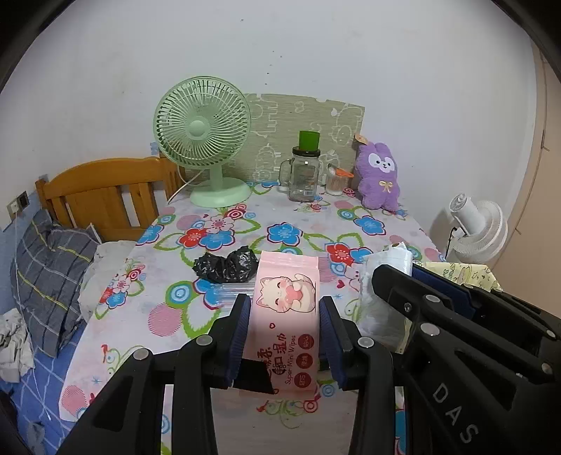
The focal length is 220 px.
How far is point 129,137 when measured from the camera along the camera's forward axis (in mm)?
535

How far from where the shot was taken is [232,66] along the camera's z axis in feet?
1.471

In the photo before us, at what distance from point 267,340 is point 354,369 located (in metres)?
0.054

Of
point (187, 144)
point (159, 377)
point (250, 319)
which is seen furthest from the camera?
point (187, 144)

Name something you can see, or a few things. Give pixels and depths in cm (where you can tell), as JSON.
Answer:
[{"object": "flowery table", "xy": [281, 231], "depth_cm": 45.7}, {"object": "green fan", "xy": [203, 140], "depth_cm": 38.3}, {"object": "pink wipes pack", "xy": [285, 315], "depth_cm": 11.5}, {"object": "black bag", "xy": [224, 264], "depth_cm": 32.9}, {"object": "glass jar", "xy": [304, 175]}, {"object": "wooden bed", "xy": [101, 193], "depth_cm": 61.5}]

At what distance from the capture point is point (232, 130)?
38.9 cm

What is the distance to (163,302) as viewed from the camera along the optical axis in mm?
289

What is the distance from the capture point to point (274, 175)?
0.674 meters

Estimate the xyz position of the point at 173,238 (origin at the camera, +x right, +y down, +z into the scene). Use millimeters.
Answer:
(-232, -13, 416)

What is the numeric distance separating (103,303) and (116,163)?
56.6 cm

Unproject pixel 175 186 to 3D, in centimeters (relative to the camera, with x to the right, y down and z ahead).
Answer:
(-35.5, -19.3, 63.0)

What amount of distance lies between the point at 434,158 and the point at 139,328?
0.967 meters

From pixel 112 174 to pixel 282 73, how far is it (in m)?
0.672

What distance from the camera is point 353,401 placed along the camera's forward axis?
19.4 centimetres

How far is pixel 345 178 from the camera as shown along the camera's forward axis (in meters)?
0.587

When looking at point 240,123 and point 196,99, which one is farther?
point 240,123

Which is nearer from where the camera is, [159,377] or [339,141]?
[159,377]

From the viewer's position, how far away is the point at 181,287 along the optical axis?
1.037 ft
